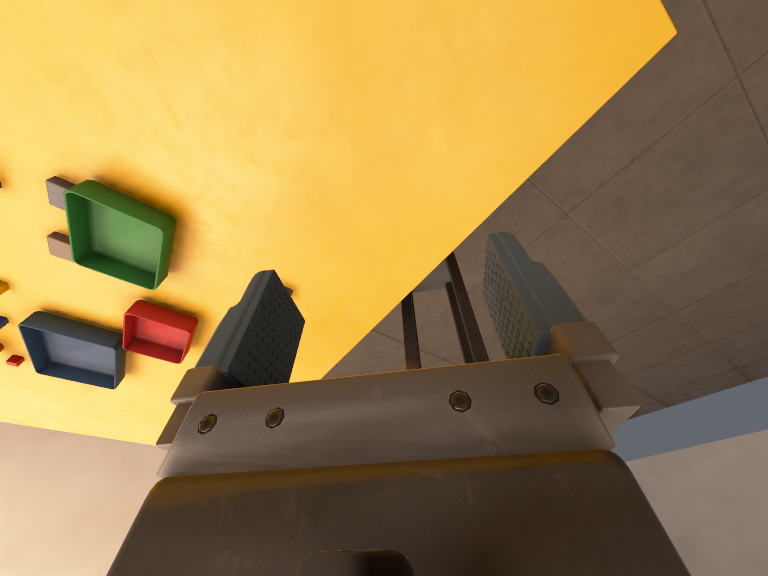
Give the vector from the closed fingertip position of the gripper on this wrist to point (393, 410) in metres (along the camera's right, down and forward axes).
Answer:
(0.002, 0.030, -0.071)

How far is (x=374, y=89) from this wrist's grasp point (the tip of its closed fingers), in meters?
0.245

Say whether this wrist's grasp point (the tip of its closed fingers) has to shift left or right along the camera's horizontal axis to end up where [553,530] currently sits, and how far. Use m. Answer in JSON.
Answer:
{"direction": "right", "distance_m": 0.026}

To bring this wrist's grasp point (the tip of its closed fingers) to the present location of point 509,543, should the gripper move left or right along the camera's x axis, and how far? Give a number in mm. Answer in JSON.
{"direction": "right", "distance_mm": 19}

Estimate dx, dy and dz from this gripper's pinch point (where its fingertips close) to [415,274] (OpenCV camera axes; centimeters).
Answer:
(5.2, -2.0, 31.2)

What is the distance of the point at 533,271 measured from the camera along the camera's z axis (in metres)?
0.091

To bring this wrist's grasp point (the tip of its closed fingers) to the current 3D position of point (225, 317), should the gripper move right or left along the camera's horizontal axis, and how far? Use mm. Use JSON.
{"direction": "left", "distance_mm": 61}

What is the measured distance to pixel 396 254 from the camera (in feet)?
1.364

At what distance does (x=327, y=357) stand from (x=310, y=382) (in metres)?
0.567

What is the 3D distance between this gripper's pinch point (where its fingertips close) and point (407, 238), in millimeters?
276

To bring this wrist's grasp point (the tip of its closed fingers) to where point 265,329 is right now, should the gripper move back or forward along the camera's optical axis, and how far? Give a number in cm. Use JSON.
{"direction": "back", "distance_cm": 2.2}

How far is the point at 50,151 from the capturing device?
313 millimetres

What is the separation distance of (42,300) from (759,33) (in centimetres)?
194.5

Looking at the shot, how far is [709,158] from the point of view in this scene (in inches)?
41.96

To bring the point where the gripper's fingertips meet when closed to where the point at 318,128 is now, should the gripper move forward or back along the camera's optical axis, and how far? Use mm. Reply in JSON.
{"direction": "forward", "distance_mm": 167}

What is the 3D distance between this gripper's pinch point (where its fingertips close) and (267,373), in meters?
0.063

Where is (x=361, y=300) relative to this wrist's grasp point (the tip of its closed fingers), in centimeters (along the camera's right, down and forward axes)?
(-4.0, 2.5, 35.3)

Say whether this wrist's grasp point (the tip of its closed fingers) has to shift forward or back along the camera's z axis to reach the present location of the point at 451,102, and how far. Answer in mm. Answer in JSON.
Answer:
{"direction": "forward", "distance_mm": 151}

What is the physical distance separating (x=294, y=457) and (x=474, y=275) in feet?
4.957

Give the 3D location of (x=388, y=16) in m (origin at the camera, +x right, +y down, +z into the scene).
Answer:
(0.004, -0.240, 0.239)
